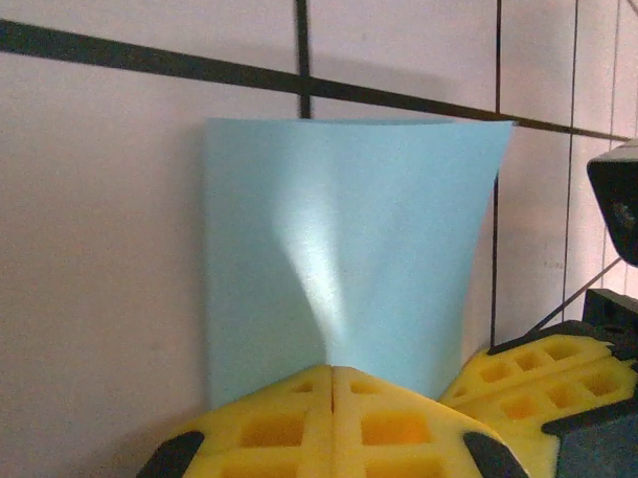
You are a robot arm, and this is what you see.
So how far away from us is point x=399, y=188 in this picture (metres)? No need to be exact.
About 0.11 metres
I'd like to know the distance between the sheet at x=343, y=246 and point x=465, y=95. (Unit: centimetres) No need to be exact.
About 8 centimetres
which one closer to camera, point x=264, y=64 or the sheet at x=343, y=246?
Point x=264, y=64
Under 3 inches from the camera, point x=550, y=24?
No
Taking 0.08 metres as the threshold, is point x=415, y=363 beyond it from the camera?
Yes
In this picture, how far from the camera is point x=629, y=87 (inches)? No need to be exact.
About 13 inches
